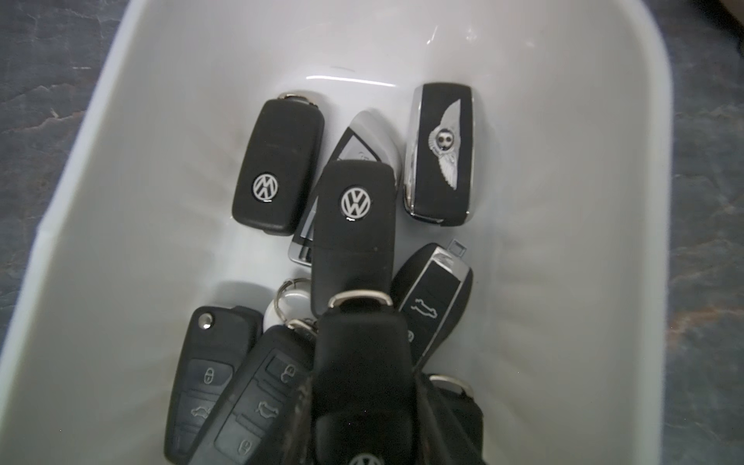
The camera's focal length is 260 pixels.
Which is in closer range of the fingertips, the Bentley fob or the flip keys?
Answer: The flip keys
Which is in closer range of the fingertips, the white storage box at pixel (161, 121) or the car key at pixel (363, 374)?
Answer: The car key
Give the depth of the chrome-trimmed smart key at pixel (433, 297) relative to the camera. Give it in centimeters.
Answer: 10.9 cm
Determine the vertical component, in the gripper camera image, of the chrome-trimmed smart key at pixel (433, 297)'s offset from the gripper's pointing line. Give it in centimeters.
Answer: 1.6 cm up
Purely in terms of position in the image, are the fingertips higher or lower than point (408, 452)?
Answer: Higher
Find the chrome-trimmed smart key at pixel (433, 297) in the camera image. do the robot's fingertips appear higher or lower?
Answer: Lower
